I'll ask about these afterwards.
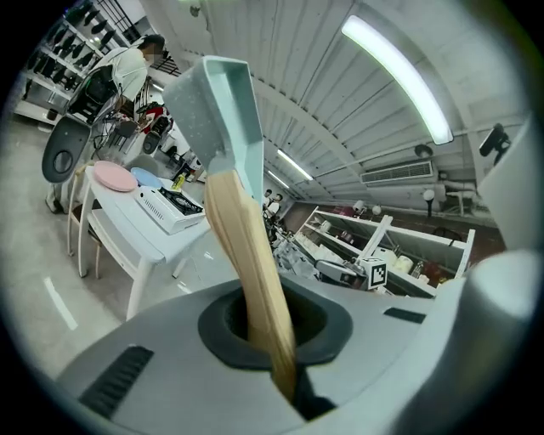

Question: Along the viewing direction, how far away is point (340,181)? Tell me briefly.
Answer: Measured from the camera, point (340,181) is 3.15 metres away.

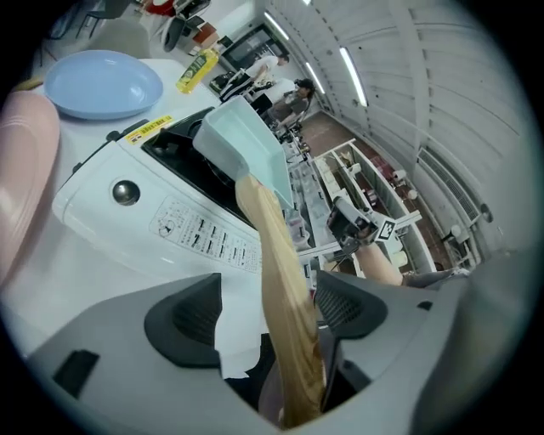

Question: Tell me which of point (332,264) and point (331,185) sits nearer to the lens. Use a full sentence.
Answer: Of point (332,264) and point (331,185), the shallower in depth is point (332,264).

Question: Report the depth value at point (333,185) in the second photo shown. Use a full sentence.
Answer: Point (333,185) in the second photo shown has a depth from the camera of 2.07 metres.

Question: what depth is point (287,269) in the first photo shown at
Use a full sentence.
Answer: Measured from the camera, point (287,269) in the first photo shown is 2.39 metres away.

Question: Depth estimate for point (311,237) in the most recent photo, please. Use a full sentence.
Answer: Point (311,237) in the most recent photo is at a depth of 1.87 metres.

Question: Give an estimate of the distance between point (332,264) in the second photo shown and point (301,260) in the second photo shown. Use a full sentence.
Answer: The direct distance between point (332,264) in the second photo shown and point (301,260) in the second photo shown works out to 0.45 metres.

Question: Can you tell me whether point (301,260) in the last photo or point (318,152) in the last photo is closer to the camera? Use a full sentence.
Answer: Looking at point (301,260) in the last photo and point (318,152) in the last photo, what sits nearer the lens is point (301,260) in the last photo.

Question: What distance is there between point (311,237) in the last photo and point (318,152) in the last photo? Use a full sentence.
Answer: In the real scene, point (311,237) in the last photo and point (318,152) in the last photo are separated by 3.05 metres, point to point.

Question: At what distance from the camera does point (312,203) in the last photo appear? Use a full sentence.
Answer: Along the camera's viewing axis, point (312,203) in the last photo is 2.08 metres out.

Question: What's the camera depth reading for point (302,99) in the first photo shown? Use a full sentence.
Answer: From the look of it, point (302,99) in the first photo shown is 1.69 metres from the camera.

